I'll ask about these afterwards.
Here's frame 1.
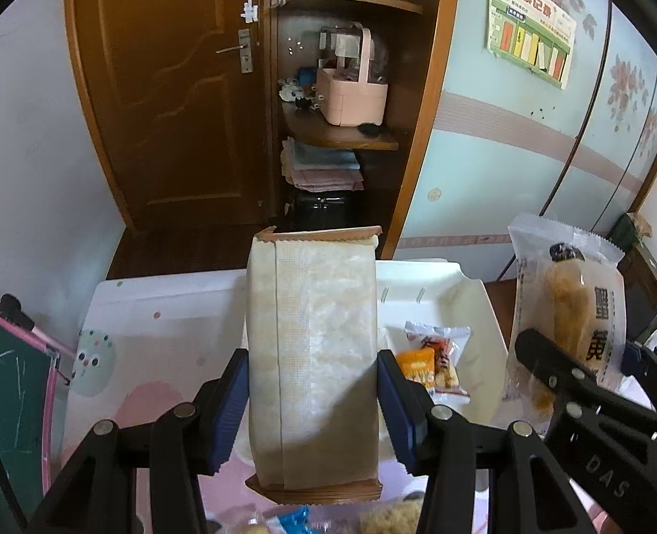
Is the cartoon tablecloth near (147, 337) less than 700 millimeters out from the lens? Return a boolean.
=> True
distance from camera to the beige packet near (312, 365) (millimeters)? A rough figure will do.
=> 101 millimeters
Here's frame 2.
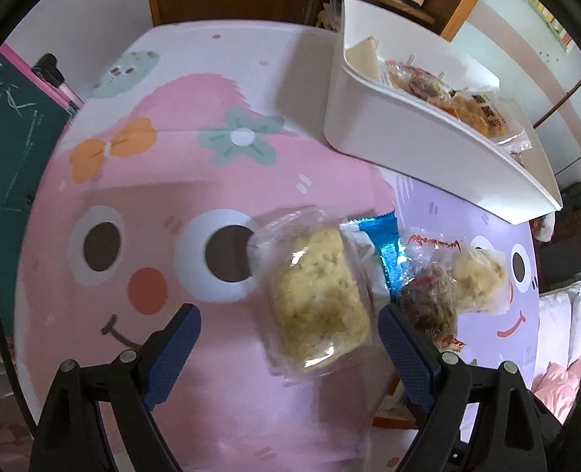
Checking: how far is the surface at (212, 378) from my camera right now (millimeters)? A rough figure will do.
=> 137 millimeters
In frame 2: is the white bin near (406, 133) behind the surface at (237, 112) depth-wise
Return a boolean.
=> False
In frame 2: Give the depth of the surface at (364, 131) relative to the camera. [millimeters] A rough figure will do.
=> 167 millimeters
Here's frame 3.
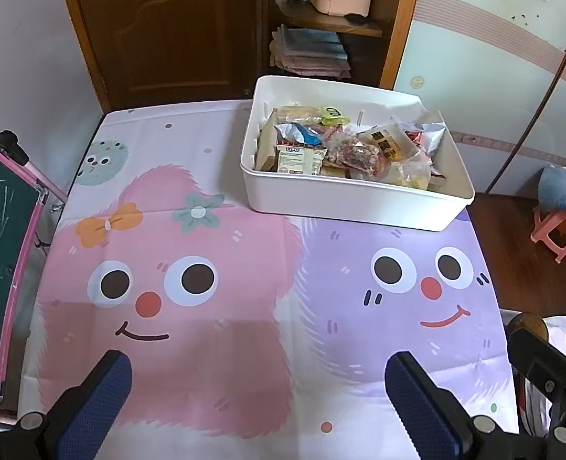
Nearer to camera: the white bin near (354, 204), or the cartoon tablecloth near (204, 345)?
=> The cartoon tablecloth
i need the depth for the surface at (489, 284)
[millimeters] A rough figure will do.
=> 407 millimeters
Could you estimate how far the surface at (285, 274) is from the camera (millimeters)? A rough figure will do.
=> 396 millimeters
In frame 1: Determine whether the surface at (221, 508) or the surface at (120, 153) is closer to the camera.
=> The surface at (221, 508)
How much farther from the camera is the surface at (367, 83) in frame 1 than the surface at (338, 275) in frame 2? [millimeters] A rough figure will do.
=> 554 millimeters
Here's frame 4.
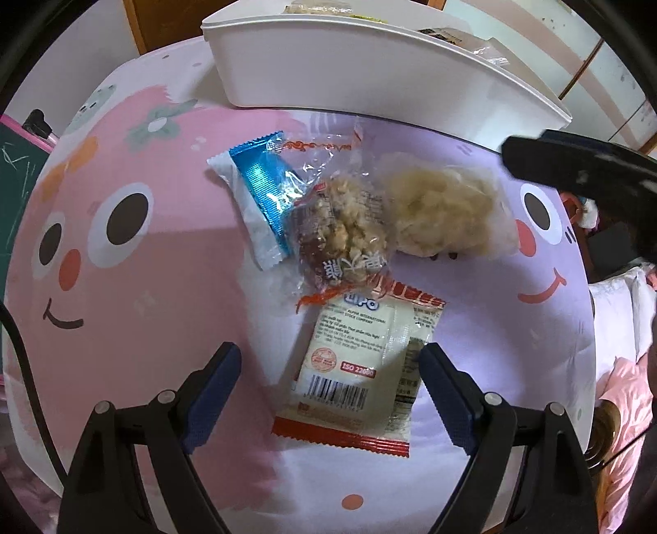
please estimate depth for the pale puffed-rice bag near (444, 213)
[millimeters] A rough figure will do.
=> 115 millimeters
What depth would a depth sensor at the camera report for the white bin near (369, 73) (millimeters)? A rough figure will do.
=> 131 millimeters
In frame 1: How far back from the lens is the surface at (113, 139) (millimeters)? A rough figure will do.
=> 980 millimeters
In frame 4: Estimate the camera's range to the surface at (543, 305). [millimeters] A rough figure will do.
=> 145 millimeters
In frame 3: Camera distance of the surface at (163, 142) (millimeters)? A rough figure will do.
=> 529 millimeters
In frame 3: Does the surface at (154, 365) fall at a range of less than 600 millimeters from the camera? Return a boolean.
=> True
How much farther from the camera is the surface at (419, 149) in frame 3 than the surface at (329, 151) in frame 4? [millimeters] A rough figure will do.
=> 307 millimeters
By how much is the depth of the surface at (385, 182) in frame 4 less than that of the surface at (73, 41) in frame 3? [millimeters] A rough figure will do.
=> 972 millimeters
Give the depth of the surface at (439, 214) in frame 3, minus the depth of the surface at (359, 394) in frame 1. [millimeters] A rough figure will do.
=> 310 millimeters
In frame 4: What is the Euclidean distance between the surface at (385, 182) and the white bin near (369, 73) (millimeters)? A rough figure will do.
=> 88 millimeters
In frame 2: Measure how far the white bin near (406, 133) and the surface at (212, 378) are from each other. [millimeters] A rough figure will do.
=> 223 millimeters
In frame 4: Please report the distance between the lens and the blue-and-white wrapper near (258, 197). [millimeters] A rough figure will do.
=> 120 millimeters
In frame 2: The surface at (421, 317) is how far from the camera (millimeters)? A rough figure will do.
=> 142 millimeters
